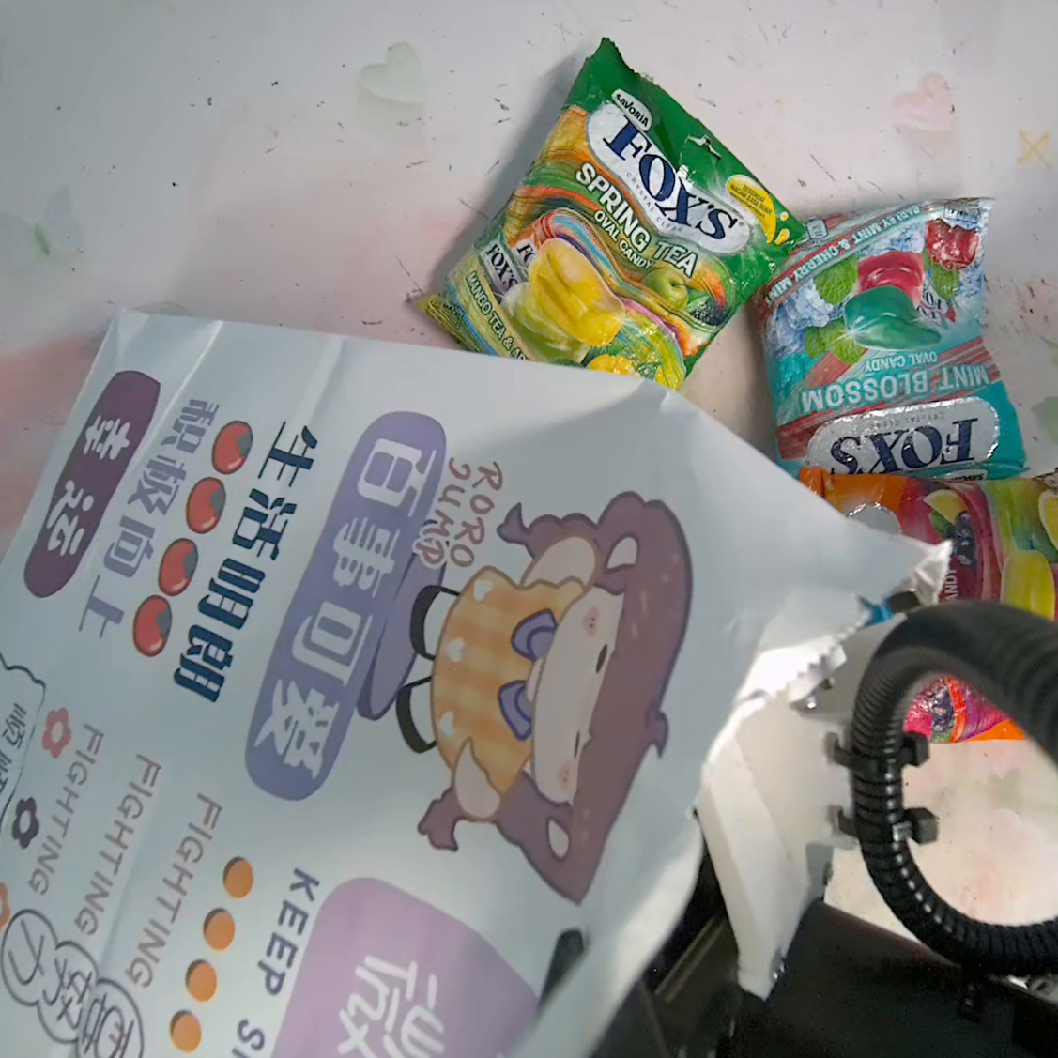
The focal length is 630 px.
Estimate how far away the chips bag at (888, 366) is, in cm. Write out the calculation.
Actual size ≈ 12.0 cm
Opposite edges: (868, 214), (903, 472)
Size in pixels = sqrt((903 - 868)^2 + (472 - 214)^2) = 260 px
Distance from the camera = focal length * actual size / size in pixels = 630 * 12.0 / 260 = 29.1 cm
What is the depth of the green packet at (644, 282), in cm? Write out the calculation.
Actual size ≈ 11.1 cm
Opposite edges: (523, 181), (712, 338)
Size in pixels = sqrt((712 - 523)^2 + (338 - 181)^2) = 246 px
Distance from the camera = focal length * actual size / size in pixels = 630 * 11.1 / 246 = 28.4 cm
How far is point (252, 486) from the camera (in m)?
0.161
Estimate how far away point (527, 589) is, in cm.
12.6
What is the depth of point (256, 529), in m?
0.156
